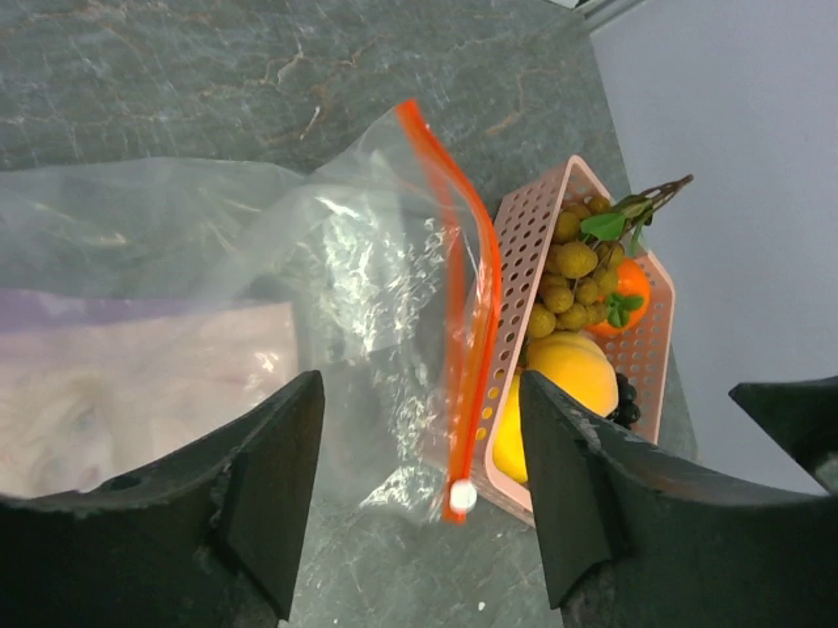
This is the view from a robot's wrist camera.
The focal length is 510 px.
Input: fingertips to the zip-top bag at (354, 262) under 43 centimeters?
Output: Yes
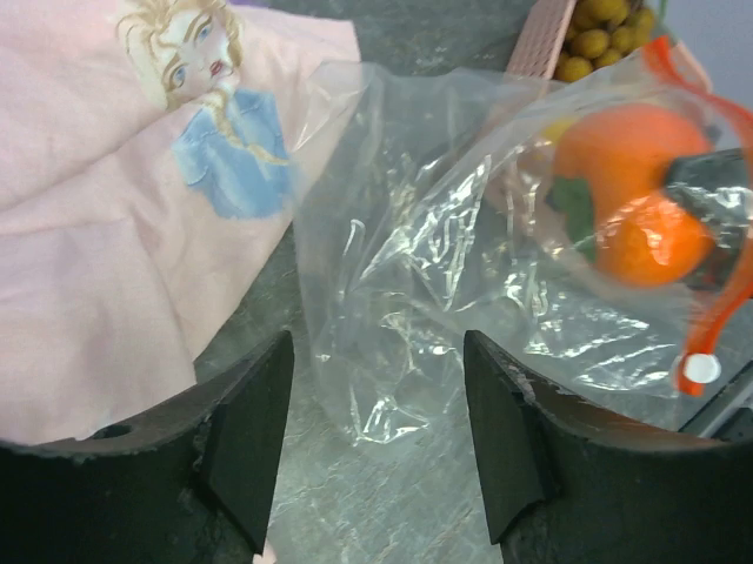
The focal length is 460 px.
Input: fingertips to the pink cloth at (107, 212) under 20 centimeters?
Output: Yes
